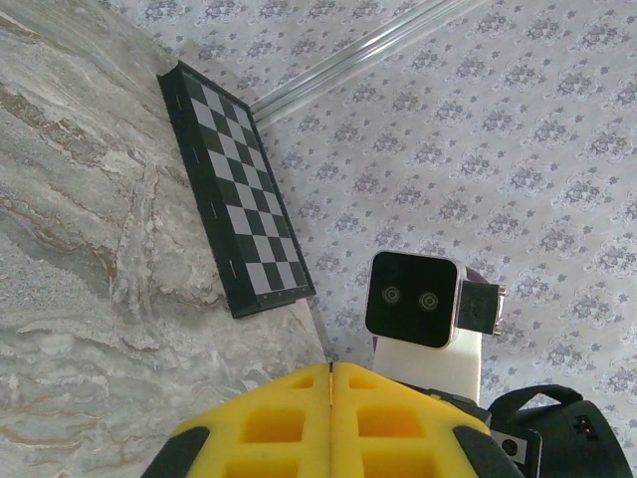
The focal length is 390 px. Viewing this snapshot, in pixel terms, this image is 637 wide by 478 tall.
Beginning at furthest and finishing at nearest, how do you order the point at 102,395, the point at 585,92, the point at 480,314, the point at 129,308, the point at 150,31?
1. the point at 585,92
2. the point at 150,31
3. the point at 129,308
4. the point at 102,395
5. the point at 480,314

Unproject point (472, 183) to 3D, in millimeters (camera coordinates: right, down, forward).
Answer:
(267, -100, 699)

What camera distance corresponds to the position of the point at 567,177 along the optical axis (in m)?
0.64

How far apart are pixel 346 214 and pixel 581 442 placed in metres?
0.61

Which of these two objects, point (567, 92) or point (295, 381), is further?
point (567, 92)

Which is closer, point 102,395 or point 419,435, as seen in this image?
point 419,435

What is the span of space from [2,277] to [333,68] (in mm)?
690

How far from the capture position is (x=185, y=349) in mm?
392

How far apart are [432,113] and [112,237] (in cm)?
59.8

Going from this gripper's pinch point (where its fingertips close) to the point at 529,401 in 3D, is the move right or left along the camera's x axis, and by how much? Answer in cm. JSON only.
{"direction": "right", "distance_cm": 12.3}

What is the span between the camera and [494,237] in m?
0.68

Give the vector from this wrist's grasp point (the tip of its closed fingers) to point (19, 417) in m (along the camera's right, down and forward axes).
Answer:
(-0.193, 0.077, 0.151)

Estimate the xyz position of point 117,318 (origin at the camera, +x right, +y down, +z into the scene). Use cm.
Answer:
(-17.8, 6.8, 33.6)

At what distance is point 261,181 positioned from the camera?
2.029 feet

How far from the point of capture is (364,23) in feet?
2.40

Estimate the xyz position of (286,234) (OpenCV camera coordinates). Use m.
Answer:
(-0.060, -0.008, 0.626)

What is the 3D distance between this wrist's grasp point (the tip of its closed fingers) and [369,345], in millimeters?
668

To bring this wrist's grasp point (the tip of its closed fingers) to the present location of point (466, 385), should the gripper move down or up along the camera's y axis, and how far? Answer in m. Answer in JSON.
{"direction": "down", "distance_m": 0.031}

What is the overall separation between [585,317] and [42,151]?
74.6cm

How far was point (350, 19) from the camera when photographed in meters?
0.71

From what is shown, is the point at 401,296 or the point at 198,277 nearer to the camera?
the point at 401,296

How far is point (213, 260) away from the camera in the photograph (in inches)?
19.42

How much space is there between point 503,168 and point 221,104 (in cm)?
48.7

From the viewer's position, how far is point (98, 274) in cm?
33.6

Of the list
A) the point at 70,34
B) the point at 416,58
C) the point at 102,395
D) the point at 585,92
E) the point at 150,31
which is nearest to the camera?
the point at 102,395

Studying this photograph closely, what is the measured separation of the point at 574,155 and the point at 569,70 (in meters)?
0.15

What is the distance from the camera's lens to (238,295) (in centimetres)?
47.9
